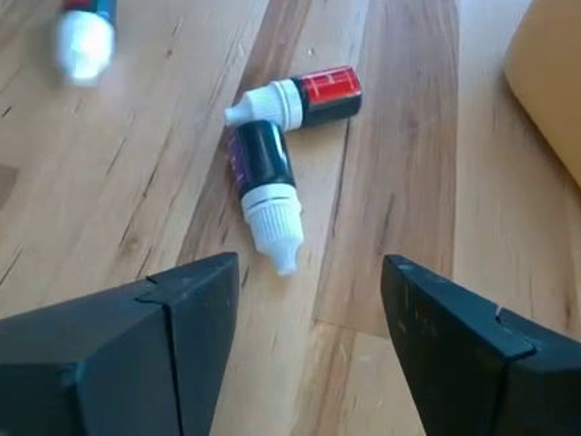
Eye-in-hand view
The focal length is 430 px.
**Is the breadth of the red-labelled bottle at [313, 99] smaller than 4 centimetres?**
yes

